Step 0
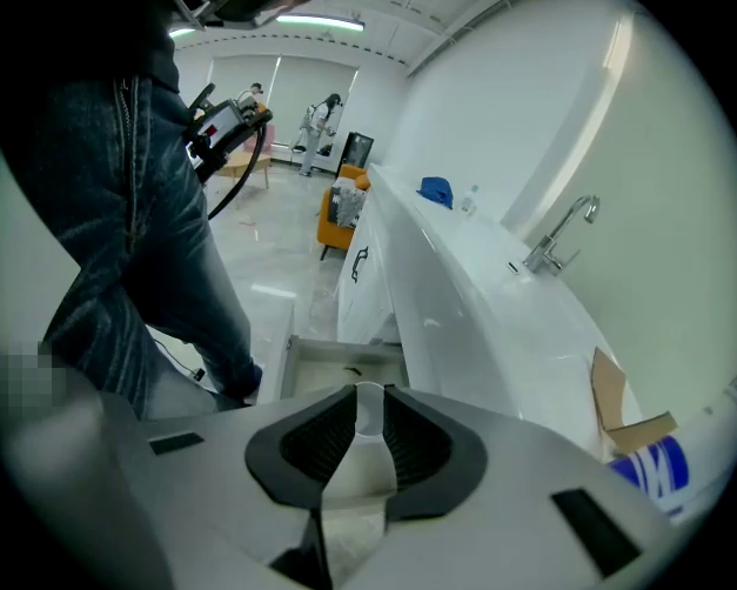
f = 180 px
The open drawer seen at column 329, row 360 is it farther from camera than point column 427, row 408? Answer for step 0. Yes.
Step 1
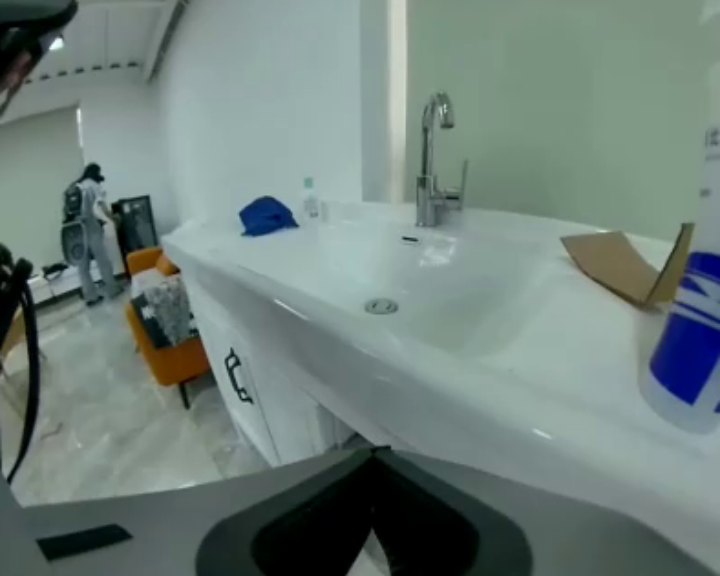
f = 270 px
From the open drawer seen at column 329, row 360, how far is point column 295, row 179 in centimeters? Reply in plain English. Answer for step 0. approx 338.5 centimetres
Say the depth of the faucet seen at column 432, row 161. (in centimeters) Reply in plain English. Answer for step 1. That's 54.0 centimetres.
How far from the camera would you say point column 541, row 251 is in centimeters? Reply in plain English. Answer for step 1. Roughly 39.9 centimetres.
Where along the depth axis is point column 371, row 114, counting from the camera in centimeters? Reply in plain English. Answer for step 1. Looks like 74.0 centimetres.
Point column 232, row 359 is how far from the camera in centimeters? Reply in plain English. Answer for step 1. 53.0 centimetres, roughly.
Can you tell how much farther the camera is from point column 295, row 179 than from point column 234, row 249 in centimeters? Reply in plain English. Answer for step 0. It's 150.7 centimetres farther away.
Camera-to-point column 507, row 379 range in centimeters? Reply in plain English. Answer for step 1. Somewhere near 10.8 centimetres.
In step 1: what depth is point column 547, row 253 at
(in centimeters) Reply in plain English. 39.0 centimetres, roughly.
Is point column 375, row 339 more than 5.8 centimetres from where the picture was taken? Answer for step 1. Yes.
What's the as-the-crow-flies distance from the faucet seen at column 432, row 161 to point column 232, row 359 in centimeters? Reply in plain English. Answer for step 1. About 58.2 centimetres, straight-line.
